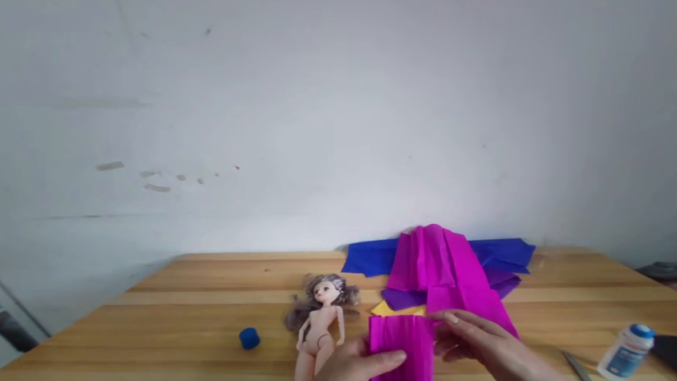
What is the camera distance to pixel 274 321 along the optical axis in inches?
17.13

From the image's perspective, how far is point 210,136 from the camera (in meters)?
0.649

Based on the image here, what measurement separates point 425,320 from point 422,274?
9.96 inches

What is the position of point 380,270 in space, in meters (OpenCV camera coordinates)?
(0.108, 0.269, 0.580)

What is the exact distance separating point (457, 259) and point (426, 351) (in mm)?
344

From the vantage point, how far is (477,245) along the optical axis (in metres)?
0.578

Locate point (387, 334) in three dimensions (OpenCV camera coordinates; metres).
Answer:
(0.058, 0.229, 0.263)

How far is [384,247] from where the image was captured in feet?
2.199

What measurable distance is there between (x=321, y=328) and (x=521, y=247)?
0.533m

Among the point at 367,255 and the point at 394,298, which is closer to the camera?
the point at 394,298

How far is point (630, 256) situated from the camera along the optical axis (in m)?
0.763

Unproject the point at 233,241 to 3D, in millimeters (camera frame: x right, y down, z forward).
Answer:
(-315, 208, 744)

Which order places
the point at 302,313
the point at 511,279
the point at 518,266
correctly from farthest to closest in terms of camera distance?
the point at 518,266 → the point at 511,279 → the point at 302,313

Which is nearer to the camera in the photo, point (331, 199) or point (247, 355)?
point (247, 355)

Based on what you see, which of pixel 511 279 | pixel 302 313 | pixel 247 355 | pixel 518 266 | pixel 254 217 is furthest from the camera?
pixel 254 217

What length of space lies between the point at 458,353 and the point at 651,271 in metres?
0.648

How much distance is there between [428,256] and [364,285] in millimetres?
175

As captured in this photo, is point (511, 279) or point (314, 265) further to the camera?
point (314, 265)

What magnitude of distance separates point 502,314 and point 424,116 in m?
0.623

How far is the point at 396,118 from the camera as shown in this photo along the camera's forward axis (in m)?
0.642

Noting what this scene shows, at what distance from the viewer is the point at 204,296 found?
1.745 feet

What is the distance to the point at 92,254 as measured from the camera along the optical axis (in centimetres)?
83.6

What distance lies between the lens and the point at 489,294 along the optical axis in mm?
420
